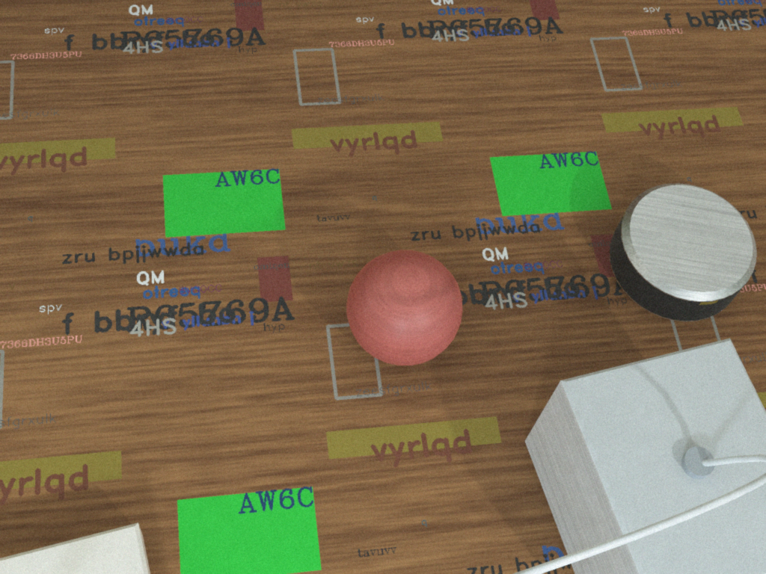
Tell me how far it is between the can at <682, 252> and the ball at <404, 307>.
Answer: around 0.186 m
How much is the distance from pixel <762, 55> to pixel <735, 412>?
Answer: around 0.350 m
Who's closer to the camera, pixel <755, 493> or the can at <682, 252>?
Answer: pixel <755, 493>
Distance between pixel <514, 542> and pixel <755, 493> please
Answer: around 0.136 m
What is the distance between the camera and the ball at <404, 307>?
Answer: around 0.589 m
Depth reading at pixel <717, 381>?
Answer: around 0.553 m
Give an estimate of the distance between pixel <351, 424> and pixel <717, 381>.
Answer: around 0.203 m
what's the gap in depth from pixel <514, 542> to pixel <762, 55>
Answer: around 0.192 m
